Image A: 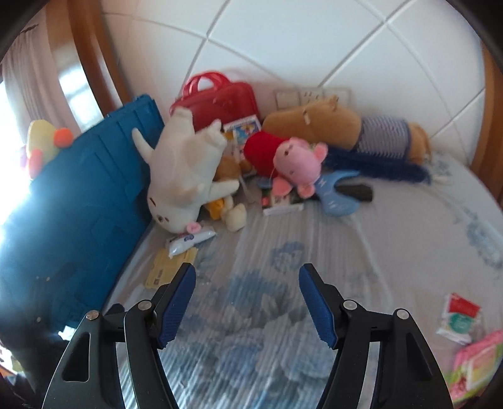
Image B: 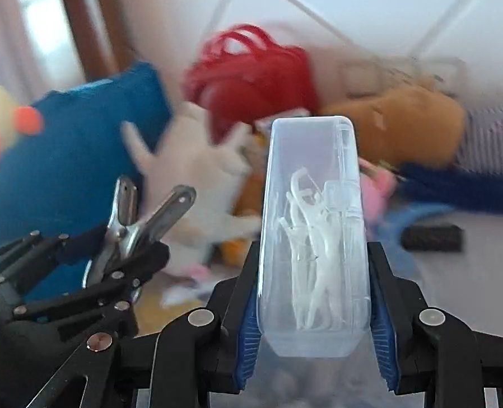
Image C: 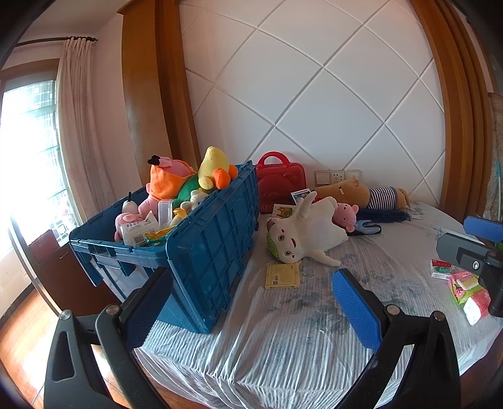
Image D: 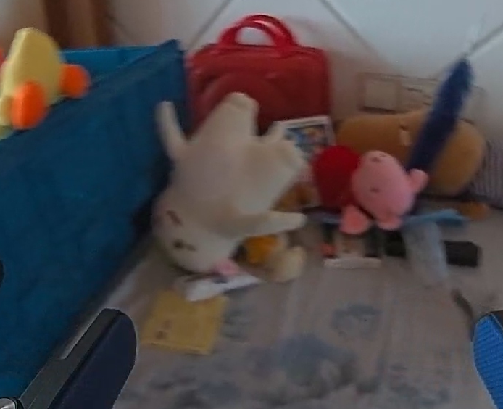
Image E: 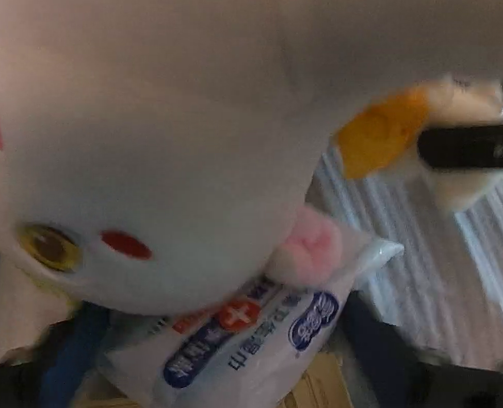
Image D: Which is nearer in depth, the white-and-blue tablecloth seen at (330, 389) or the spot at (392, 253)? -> That would be the white-and-blue tablecloth seen at (330, 389).
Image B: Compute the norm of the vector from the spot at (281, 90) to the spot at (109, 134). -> That's roughly 0.343 m.
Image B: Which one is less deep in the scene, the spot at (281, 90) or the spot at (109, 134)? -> The spot at (109, 134) is nearer the lens.
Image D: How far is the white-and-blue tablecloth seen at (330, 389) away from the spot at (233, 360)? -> Around 0.128 m.
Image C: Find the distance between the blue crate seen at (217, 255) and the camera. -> About 0.371 m.
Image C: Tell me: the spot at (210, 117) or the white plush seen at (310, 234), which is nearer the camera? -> The white plush seen at (310, 234) is closer to the camera.
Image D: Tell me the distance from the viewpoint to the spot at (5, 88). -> The camera is 0.431 m from the spot at (5, 88).
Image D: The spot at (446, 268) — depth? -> Estimated at 0.638 m.
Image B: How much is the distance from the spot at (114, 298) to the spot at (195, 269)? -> I'd say 0.338 m.
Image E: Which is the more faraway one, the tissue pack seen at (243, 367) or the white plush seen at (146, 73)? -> Probably the tissue pack.
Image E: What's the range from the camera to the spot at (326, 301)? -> The depth is 0.098 m.
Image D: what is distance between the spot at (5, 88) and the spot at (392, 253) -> Roughly 0.589 m.
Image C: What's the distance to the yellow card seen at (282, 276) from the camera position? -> It's 0.564 m away.
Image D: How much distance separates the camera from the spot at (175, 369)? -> I'd say 0.536 m.
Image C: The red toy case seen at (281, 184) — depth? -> 0.884 m or so.
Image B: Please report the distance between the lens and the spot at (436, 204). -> The depth is 0.485 m.
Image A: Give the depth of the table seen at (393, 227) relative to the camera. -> Roughly 0.305 m.
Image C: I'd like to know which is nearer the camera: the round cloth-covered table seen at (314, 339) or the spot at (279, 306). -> It's the round cloth-covered table seen at (314, 339).
